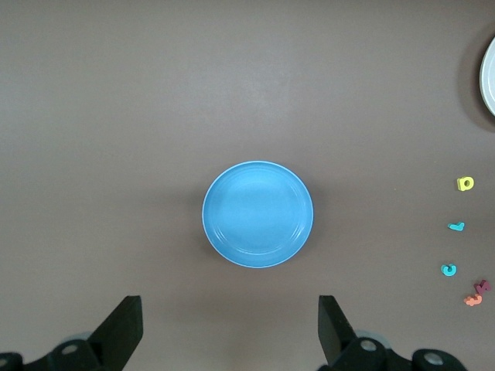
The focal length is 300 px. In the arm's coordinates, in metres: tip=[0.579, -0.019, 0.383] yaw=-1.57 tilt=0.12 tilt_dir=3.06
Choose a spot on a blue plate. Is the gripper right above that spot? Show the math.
Blue plate: pixel (257, 205)
Spot straight below the gripper: (246, 179)
Offset right in the picture ≈ 0.019 m
Offset up in the picture ≈ -0.047 m
Picture right, in the arm's axes = (cos(yaw), sin(yaw)) = (cos(-1.57), sin(-1.57)) = (0.001, -1.000)
Picture up, in the arm's axes = (-sin(yaw), cos(yaw)) = (1.000, 0.001)
Move = offset right × picture right + offset up × picture up = 0.019 × (0.001, -1.000) + (-0.047) × (1.000, 0.001) = (-0.047, -0.019) m
Target = tip + move = (0.579, -0.019) + (-0.047, -0.019) = (0.532, -0.038) m
Distance to move = √((-0.047)² + (-0.019)²) = 0.051 m
Lined up (within 0.02 m)? 0.051 ≥ 0.02, so no
